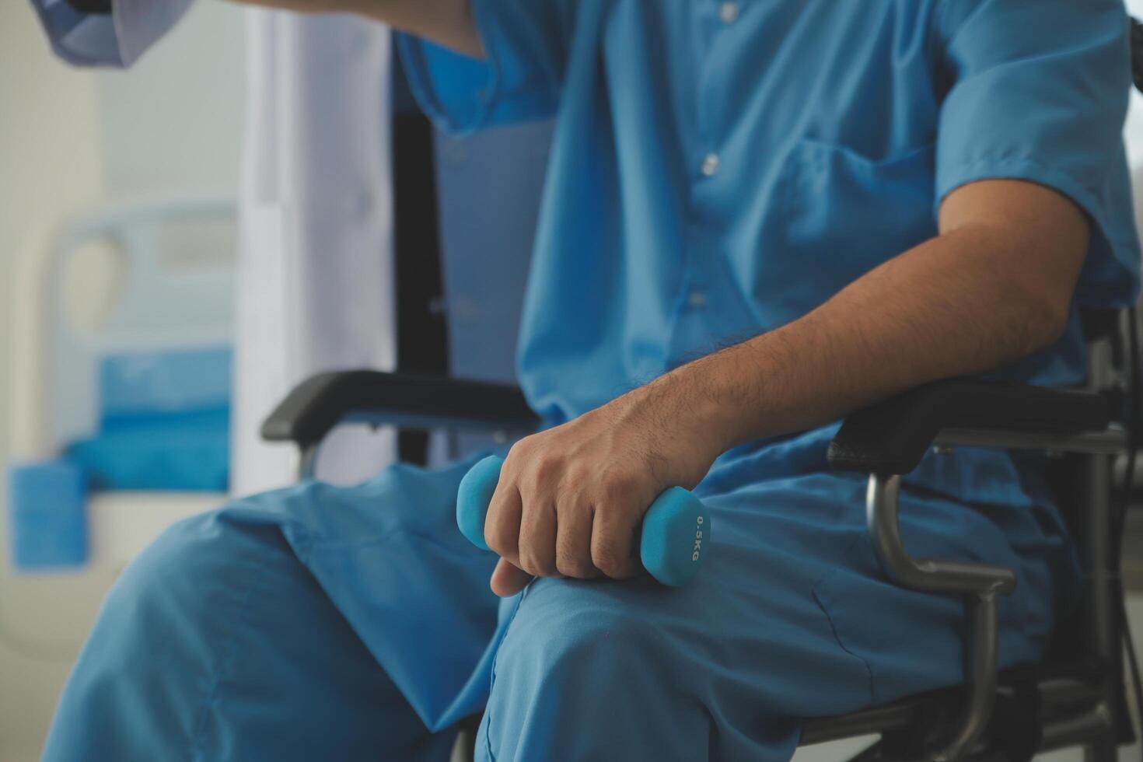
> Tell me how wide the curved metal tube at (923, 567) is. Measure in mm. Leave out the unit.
22
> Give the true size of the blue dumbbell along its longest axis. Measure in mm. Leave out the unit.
158
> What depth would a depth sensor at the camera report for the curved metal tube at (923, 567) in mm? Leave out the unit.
1116
